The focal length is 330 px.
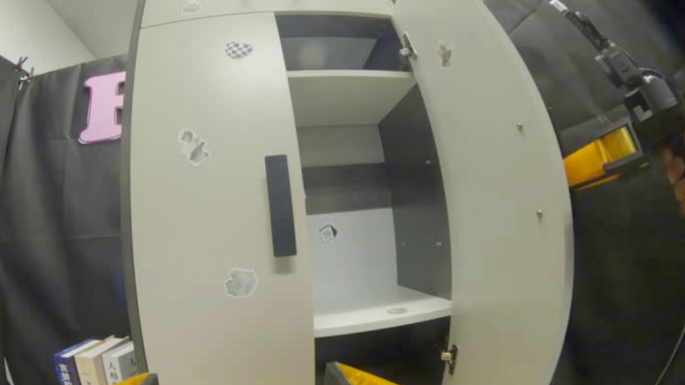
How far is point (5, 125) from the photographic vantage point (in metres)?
0.712

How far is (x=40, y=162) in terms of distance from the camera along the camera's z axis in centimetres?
79.6

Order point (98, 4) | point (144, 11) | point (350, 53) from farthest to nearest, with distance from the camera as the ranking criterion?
point (98, 4) → point (350, 53) → point (144, 11)

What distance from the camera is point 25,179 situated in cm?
73.9

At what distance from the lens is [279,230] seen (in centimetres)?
40.9

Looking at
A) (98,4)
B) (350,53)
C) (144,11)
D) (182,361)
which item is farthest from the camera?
(98,4)

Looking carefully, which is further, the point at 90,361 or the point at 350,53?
the point at 350,53

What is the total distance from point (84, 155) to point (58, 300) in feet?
2.052

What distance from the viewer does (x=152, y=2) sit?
19.71 inches

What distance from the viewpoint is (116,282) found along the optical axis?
33.21 inches

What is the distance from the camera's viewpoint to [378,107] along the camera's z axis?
2.288ft

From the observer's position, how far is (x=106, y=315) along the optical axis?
0.802m

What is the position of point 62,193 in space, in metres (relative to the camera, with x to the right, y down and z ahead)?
(-0.960, -0.017, 0.816)

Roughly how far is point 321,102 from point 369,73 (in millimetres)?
131

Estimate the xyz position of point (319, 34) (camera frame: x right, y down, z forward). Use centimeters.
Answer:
(-2.4, -39.2, 63.8)

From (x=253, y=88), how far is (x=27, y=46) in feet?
6.451

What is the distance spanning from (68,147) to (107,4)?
1.784 m

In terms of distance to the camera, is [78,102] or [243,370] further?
[78,102]

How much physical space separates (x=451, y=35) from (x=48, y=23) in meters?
2.530

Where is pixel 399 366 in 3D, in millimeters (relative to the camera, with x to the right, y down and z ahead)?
(171, 459, 676)

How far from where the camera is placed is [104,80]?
98.7cm

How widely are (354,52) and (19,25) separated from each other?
80.14 inches

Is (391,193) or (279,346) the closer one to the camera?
(279,346)
